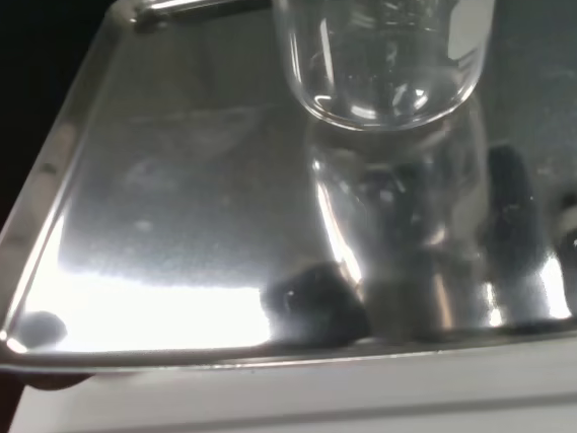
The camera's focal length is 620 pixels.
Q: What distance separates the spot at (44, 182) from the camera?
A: 16.5 centimeters
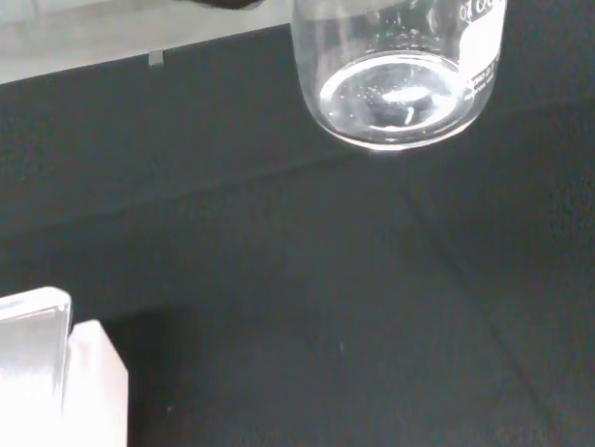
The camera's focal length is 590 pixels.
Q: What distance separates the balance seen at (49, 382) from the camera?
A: 27.5 centimeters
